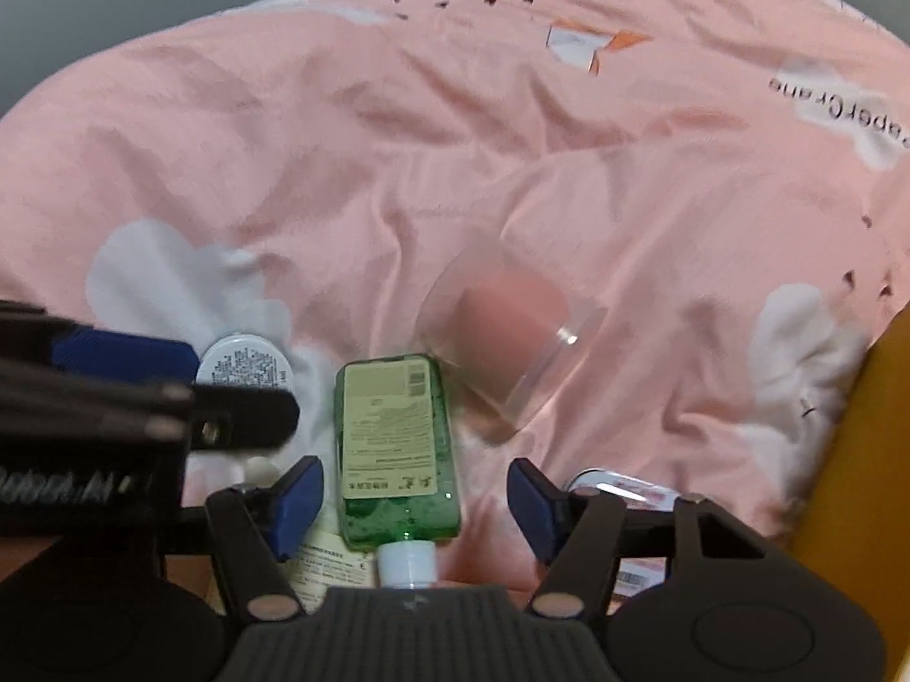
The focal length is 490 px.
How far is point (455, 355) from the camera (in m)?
0.199
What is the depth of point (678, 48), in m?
0.331
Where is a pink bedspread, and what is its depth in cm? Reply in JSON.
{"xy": [689, 130], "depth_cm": 24.5}
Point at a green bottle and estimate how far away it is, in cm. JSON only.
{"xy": [397, 489], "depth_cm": 17.4}
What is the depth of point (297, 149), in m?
0.206
